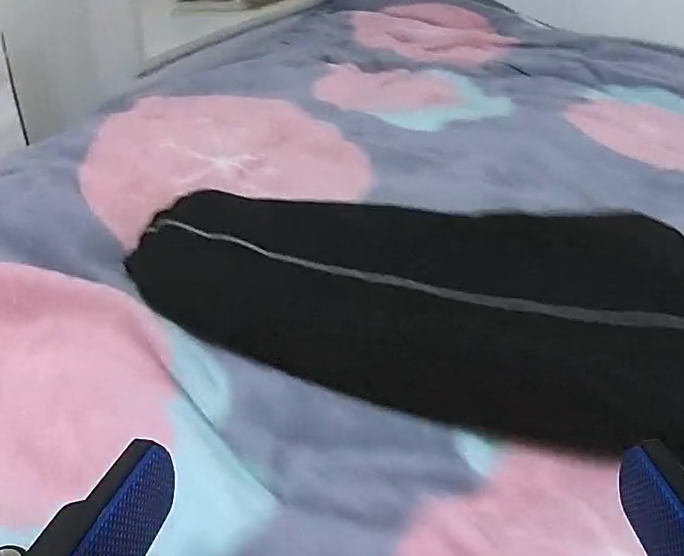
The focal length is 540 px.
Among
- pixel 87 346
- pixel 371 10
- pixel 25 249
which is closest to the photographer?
pixel 87 346

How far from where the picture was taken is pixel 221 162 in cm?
53.3

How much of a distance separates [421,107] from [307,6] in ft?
1.414

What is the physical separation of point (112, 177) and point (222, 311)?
23.6 cm

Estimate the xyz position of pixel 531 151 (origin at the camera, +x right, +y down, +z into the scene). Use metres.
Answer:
(0.216, -0.147, 0.586)

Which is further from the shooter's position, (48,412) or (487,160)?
(487,160)

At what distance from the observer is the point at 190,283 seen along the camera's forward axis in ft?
1.179

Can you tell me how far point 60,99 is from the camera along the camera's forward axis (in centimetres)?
59.2

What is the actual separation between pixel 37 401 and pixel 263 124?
0.416 m

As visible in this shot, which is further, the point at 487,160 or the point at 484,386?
the point at 487,160

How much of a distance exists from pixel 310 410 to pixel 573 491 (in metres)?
0.156

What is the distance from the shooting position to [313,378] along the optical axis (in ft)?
1.032

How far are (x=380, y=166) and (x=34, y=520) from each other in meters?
0.445

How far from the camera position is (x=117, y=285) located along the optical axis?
386mm

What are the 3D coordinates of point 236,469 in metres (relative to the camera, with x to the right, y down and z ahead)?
(-0.058, 0.102, 0.275)

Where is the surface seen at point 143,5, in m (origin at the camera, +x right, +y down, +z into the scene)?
(-0.361, -0.473, 0.824)

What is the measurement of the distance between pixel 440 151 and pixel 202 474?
435 millimetres

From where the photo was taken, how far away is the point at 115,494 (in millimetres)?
88

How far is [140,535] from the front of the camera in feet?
0.305

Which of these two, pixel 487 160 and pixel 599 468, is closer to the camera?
pixel 599 468

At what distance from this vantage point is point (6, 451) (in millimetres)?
261

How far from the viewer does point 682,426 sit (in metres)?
0.247

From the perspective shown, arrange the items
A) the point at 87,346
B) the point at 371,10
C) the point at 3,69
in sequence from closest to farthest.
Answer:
the point at 87,346 < the point at 3,69 < the point at 371,10
